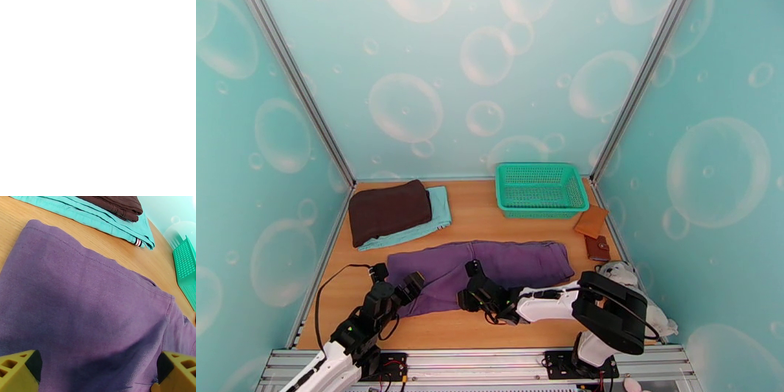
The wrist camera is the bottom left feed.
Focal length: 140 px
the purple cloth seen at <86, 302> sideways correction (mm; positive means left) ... 20
